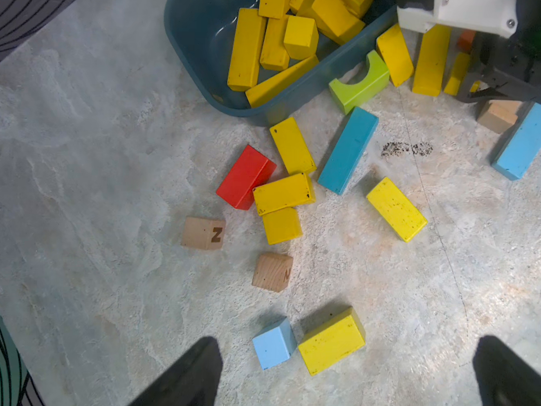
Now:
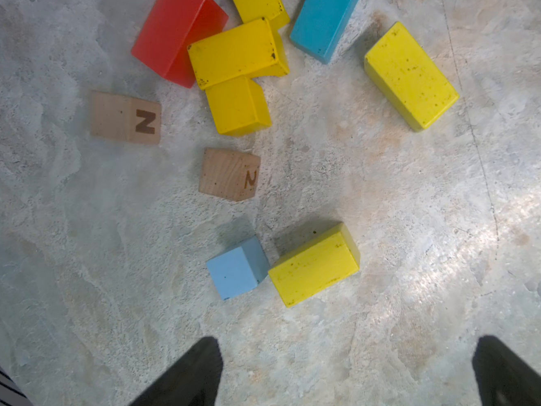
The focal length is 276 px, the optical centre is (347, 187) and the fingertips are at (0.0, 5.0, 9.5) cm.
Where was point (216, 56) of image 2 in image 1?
[271, 195]
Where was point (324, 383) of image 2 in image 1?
out of view
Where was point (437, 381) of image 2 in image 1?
out of view
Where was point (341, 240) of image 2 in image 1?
[352, 320]
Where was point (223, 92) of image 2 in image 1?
[273, 217]
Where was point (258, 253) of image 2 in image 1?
[289, 332]
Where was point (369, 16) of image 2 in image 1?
[368, 166]
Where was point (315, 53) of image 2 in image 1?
[334, 191]
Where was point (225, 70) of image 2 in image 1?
[276, 203]
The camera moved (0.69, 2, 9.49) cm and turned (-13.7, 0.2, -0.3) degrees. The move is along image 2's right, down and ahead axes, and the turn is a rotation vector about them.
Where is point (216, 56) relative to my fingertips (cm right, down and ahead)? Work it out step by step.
Match in image 1: (271, 195)
Lens distortion: small, but non-square pixels can throw off triangulation
Depth by eye ~ 17.9 cm
Right of the camera ~ -8.5 cm
Down from the camera ~ -8.0 cm
Offset = (right, down, depth) - fingertips = (-8.5, -8.0, 17.9) - (0.0, 5.0, 9.5) = (-8.5, -13.0, 8.4) cm
Would closing now pinch that exact spot? no
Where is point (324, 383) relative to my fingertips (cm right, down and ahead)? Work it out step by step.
Match in image 1: out of view, so can't triangulate
Depth by eye ~ 22.6 cm
Right of the camera ~ -1.9 cm
Down from the camera ~ 15.0 cm
Offset = (right, down, depth) - fingertips = (-1.9, 15.0, 22.6) - (0.0, 5.0, 9.5) = (-1.9, 10.0, 13.1) cm
Would closing now pinch that exact spot? no
